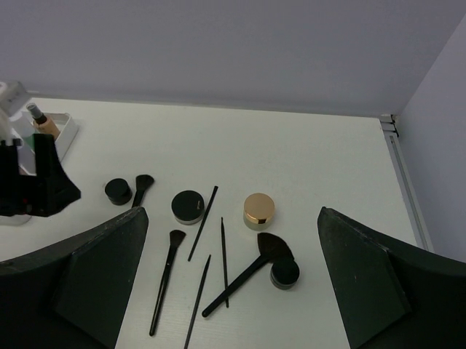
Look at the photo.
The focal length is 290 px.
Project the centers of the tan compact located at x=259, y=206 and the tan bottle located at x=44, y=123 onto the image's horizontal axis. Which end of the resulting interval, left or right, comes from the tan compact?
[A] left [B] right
B
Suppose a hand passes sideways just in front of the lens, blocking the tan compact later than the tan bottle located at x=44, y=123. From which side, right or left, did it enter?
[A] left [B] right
A
